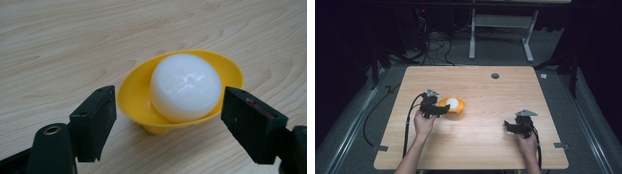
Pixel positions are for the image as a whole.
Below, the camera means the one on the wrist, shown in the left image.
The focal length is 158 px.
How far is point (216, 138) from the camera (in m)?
0.180
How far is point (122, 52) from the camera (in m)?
0.230
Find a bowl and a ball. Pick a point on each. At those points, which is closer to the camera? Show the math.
Bowl: at (134, 98), depth ~ 15.5 cm
Ball: at (185, 87), depth ~ 13.4 cm
Depths: 13.4 < 15.5
Closer: ball
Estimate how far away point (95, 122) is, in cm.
7.0
